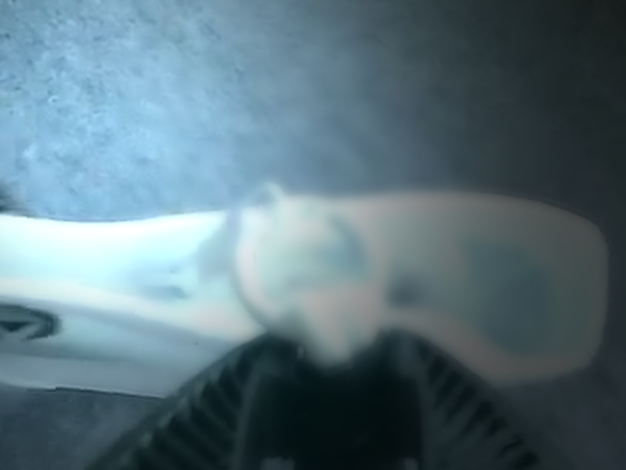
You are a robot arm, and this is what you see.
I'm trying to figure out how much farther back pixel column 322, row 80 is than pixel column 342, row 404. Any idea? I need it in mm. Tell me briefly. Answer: Around 272 mm deeper.
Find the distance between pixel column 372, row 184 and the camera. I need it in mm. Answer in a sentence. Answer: It's roughly 372 mm from the lens.
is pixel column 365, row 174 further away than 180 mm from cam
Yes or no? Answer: Yes.
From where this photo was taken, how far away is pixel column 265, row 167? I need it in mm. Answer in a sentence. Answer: It's roughly 365 mm from the lens.
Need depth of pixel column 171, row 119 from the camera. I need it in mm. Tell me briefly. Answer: 366 mm, roughly.
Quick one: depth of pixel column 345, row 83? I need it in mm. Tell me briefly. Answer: 394 mm from the camera.
